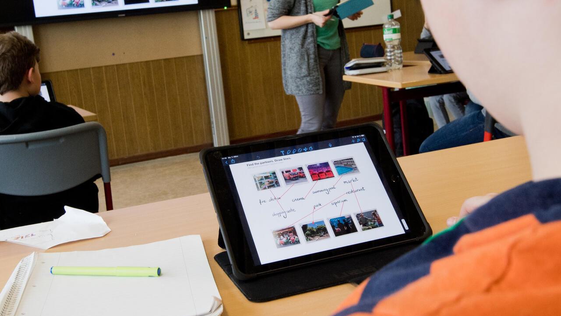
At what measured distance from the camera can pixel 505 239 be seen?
29 cm

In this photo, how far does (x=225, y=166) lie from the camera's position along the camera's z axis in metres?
0.92

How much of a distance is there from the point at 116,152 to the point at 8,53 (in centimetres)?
251

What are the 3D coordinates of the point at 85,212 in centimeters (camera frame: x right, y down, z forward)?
(-38, 10, 113)

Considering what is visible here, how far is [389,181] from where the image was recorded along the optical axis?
3.15 feet

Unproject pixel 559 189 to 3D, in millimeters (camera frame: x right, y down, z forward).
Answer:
(137, 15, 289)

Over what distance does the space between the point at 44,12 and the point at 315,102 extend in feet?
7.09

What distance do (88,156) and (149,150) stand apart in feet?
8.95

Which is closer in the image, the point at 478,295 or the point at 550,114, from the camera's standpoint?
the point at 478,295

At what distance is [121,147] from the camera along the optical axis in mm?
4649

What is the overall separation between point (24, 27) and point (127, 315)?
3.97m

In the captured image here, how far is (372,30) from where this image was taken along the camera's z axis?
5244mm

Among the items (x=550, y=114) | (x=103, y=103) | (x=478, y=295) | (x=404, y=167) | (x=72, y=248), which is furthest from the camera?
(x=103, y=103)

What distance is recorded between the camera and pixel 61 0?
4.17 metres

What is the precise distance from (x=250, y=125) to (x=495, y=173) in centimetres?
389

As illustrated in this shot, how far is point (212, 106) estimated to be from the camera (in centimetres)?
477

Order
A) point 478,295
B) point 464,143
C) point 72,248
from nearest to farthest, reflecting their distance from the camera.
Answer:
point 478,295, point 72,248, point 464,143

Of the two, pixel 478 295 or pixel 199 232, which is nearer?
pixel 478 295

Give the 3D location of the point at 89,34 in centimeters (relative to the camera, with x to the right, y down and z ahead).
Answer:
(-146, -94, 441)

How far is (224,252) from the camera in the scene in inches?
36.5

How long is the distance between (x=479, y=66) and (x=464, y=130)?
6.74 feet

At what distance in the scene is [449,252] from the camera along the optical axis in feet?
1.16

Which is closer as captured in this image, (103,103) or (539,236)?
(539,236)
